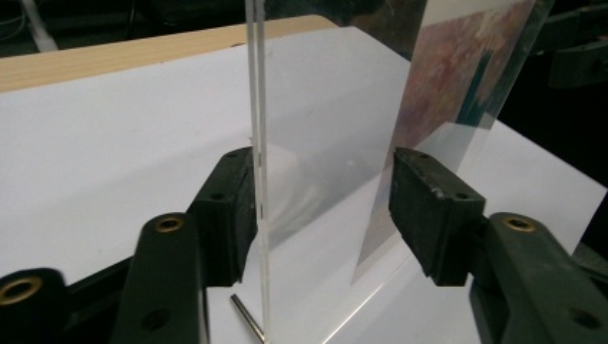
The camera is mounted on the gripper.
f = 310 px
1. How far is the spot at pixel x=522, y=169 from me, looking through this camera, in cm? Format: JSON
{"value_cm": 43.6}
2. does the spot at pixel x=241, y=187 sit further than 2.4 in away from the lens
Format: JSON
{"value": true}
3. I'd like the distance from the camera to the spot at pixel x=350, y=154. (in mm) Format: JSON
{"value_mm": 112}
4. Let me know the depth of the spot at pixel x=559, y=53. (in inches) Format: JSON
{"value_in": 7.4}
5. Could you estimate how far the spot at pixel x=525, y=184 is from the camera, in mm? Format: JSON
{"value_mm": 417}
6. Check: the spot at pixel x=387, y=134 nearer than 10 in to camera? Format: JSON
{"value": true}
